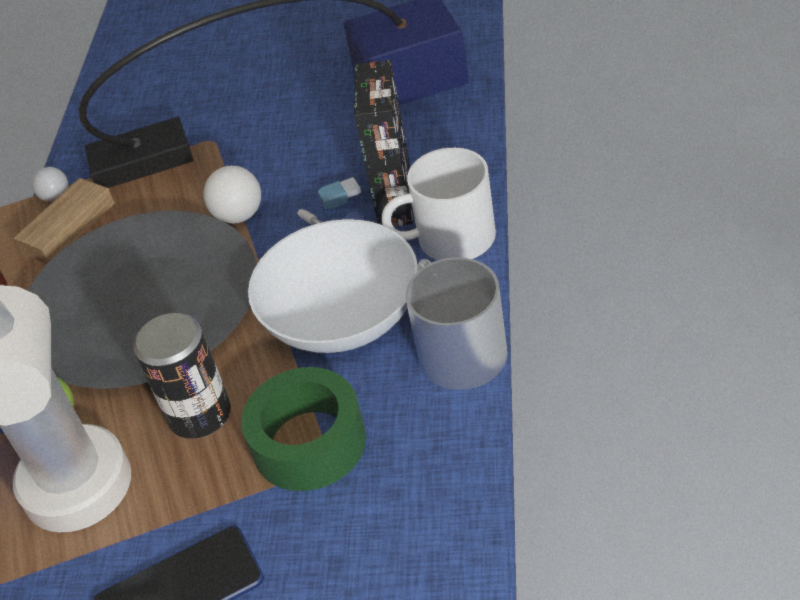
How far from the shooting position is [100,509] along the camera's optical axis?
1.148 m

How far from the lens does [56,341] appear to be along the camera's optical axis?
4.337ft

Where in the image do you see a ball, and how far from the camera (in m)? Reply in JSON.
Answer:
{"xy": [49, 183], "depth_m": 1.479}

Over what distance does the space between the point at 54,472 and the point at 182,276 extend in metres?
0.322

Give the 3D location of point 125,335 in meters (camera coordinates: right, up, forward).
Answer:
(-0.299, -0.039, 1.323)

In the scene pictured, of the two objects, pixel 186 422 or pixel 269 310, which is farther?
pixel 269 310

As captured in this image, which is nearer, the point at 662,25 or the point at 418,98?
the point at 418,98

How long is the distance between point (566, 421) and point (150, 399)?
1035mm

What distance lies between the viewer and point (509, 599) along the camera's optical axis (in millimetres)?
1040

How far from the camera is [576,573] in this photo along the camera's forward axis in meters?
1.920

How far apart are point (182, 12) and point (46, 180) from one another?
1.375 ft

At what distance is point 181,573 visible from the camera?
1.098 metres

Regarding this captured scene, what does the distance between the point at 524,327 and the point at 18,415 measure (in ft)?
4.505

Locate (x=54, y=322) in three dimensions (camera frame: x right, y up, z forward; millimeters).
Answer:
(-383, -25, 1344)

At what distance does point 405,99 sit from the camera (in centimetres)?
153.7

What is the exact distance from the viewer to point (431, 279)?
3.973 ft

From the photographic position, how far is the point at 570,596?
189.3 cm

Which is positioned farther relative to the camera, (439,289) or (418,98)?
(418,98)
